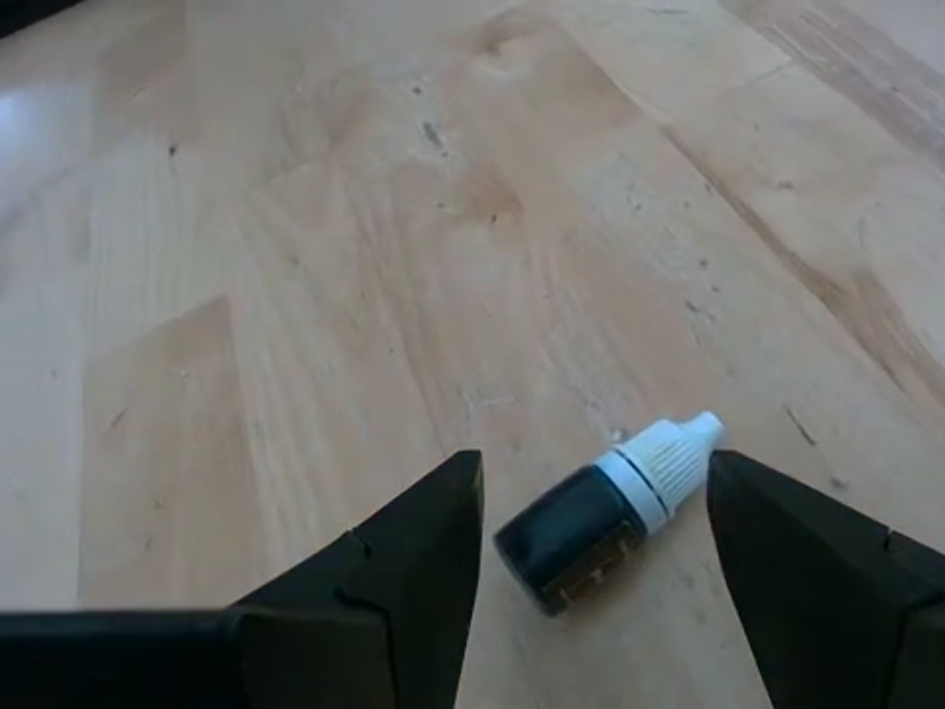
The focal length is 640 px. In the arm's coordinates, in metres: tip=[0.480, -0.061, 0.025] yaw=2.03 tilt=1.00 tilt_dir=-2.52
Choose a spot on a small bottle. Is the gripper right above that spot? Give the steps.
Small bottle: pixel (593, 518)
Spot straight below the gripper: (601, 490)
Error right in the image ≈ -0.001 m
Error up in the image ≈ -0.005 m
Image right, in the arm's axes = (cos(yaw), sin(yaw)) = (cos(2.03), sin(2.03)) = (-0.443, 0.896)
Image up, in the arm's axes = (-sin(yaw), cos(yaw)) = (-0.896, -0.443)
Move = error right × image right + error up × image up = -0.001 × (-0.443, 0.896) + (-0.005) × (-0.896, -0.443) = (0.005, 0.001) m
New position = tip + move = (0.480, -0.061) + (0.005, 0.001) = (0.485, -0.060) m
Distance to move = √(0.005² + 0.001²) = 0.005 m
Lined up (within 0.02 m)? 0.005 < 0.02, so yes
